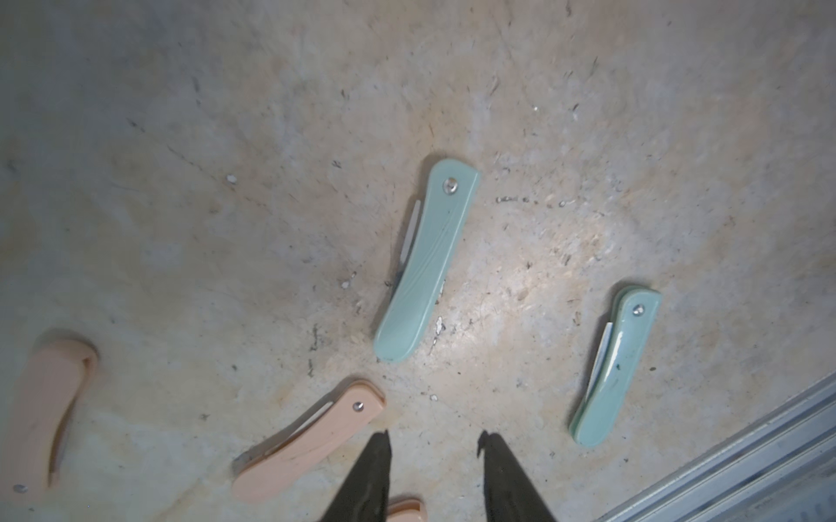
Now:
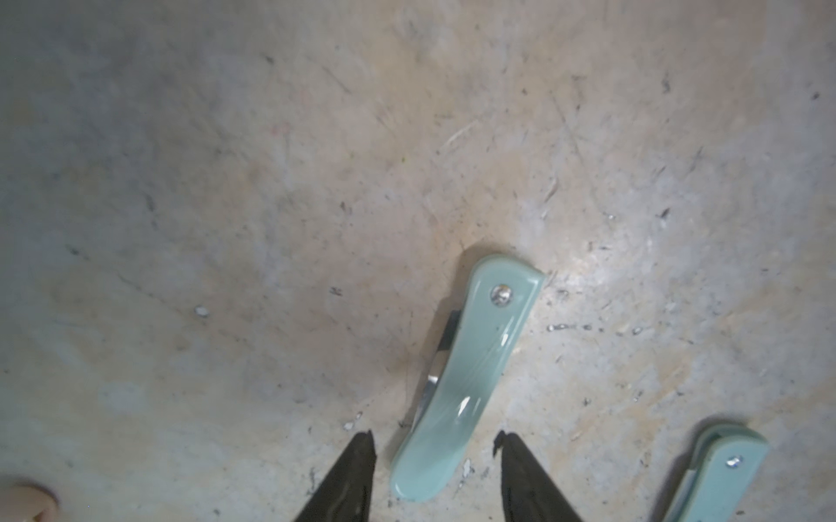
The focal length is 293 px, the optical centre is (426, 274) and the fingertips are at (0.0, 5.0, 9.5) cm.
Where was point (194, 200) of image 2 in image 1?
[230, 84]
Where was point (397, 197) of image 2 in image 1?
[382, 87]
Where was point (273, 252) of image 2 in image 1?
[289, 129]
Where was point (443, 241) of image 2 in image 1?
[416, 125]
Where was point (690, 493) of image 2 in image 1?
[610, 343]
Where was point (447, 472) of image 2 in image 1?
[419, 331]
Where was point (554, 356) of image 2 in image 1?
[502, 224]
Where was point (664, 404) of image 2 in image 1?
[587, 268]
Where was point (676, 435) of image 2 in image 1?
[598, 296]
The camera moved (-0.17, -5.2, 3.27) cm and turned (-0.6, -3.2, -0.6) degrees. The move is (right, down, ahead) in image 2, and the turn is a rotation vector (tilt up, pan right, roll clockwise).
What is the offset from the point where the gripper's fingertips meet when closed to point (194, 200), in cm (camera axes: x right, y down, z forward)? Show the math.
In image 1: (230, 84)
Lens distortion: small, but non-square pixels can throw off triangulation
Depth by eye ≈ 8.7 cm
Right of the camera = (x - centre x) * depth / focal length = (194 - 426) * 8.7 / 293 = -6.9 cm
Down from the camera = (y - centre y) * depth / focal length = (200 - 274) * 8.7 / 293 = -2.2 cm
From the fingertips = (right, down, depth) - fingertips = (-6.9, -2.2, 8.7) - (0.0, 5.0, 9.5) = (-6.9, -7.2, -0.8) cm
Would the fingertips close on that exact spot? no
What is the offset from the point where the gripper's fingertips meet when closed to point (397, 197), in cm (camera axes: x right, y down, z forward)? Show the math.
In image 1: (382, 87)
Lens distortion: small, but non-square pixels can throw off triangulation
Depth by eye ≈ 8.8 cm
Right of the camera = (x - centre x) * depth / focal length = (397 - 426) * 8.8 / 293 = -0.9 cm
Down from the camera = (y - centre y) * depth / focal length = (197 - 274) * 8.8 / 293 = -2.3 cm
From the fingertips = (right, down, depth) - fingertips = (-0.9, -2.3, 8.8) - (0.0, 5.0, 9.5) = (-0.9, -7.3, -0.7) cm
Would the fingertips close on that exact spot? no
